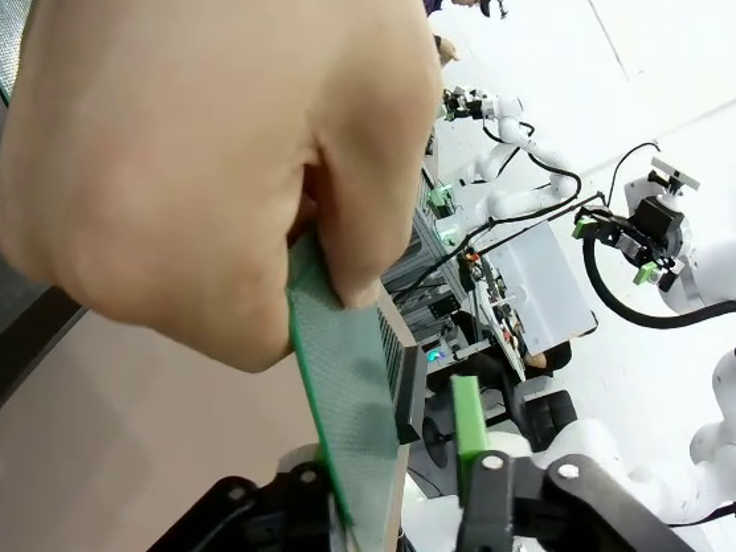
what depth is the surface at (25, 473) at roughly 0.19 m
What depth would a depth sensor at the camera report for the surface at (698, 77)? roughly 3.32 m
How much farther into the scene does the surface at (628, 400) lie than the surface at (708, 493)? roughly 2.95 m
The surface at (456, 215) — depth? roughly 2.32 m
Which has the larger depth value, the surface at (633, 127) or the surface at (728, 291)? the surface at (633, 127)
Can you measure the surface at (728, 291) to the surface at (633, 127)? roughly 3.85 m
